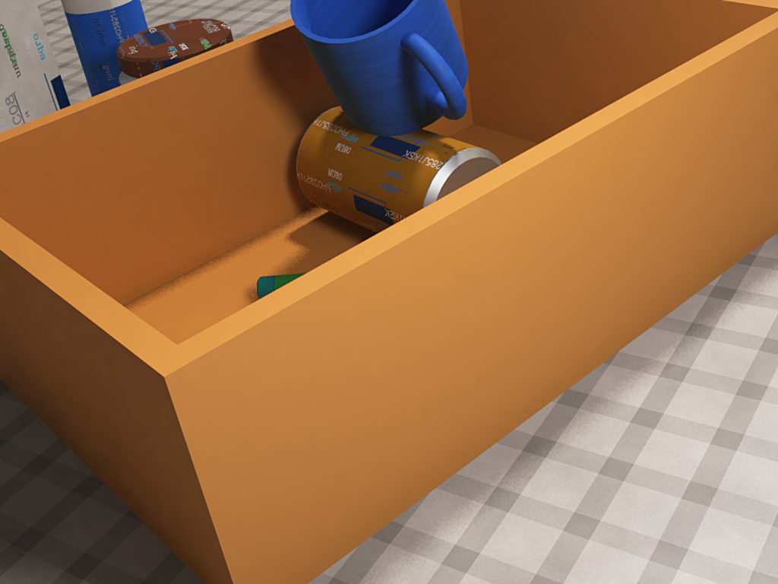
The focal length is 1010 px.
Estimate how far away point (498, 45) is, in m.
0.674
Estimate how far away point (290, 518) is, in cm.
37.7
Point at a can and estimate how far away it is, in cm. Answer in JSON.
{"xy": [382, 170], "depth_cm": 56.1}
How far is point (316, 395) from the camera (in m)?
0.364
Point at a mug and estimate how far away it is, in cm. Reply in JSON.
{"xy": [387, 60], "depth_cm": 52.2}
